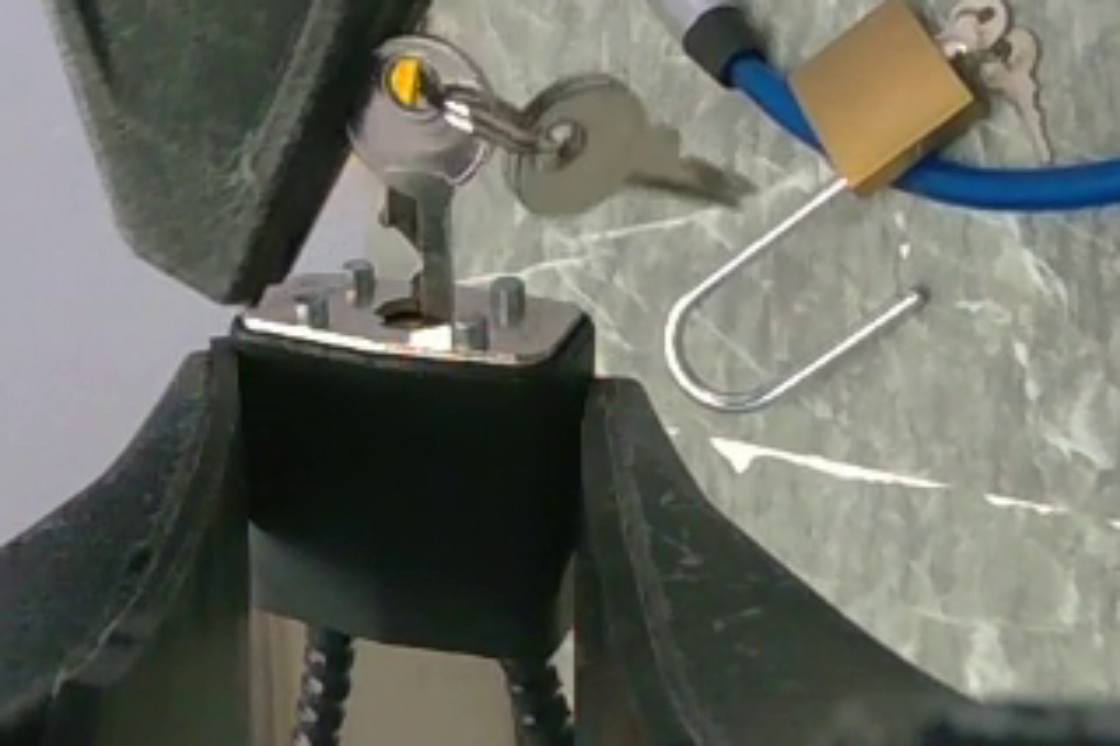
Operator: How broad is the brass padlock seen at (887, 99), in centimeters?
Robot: 5 centimeters
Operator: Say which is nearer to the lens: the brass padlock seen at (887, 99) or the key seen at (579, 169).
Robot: the key
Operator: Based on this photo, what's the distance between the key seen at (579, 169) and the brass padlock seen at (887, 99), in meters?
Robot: 0.34 meters
